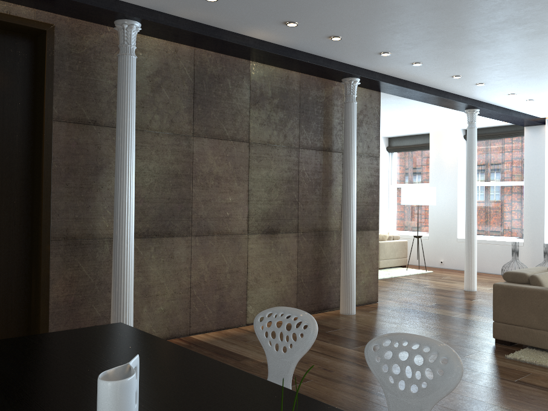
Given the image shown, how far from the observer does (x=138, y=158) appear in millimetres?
5016

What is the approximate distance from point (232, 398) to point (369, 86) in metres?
5.90

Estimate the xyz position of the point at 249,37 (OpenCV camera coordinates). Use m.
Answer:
(-0.25, -1.67, 5.30)

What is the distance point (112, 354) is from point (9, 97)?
3208mm

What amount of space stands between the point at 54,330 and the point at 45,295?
312 millimetres

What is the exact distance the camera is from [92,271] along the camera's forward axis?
15.6 ft

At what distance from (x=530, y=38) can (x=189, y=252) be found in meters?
3.98

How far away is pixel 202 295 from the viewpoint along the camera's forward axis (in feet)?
18.0

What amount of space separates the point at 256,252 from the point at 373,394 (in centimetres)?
247

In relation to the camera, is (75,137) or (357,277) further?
(357,277)

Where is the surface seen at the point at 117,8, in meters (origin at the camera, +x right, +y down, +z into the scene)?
(-1.29, -1.62, 4.41)

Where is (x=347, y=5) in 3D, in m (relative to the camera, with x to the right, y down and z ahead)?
(0.61, -1.66, 4.42)

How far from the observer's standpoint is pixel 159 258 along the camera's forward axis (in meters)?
5.17

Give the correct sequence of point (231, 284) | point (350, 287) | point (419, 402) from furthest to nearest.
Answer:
point (350, 287) > point (231, 284) > point (419, 402)

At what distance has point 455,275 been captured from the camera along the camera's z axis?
10.4 m

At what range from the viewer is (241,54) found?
559 centimetres

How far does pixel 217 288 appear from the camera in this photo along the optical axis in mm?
5615

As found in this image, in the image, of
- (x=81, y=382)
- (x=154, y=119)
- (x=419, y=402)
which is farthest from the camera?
(x=154, y=119)

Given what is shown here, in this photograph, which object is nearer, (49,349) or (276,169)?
(49,349)

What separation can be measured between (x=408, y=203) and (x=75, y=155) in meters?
7.53

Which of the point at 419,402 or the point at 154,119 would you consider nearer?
the point at 419,402

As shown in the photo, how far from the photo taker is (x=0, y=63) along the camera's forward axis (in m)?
4.45

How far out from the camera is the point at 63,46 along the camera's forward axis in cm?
455
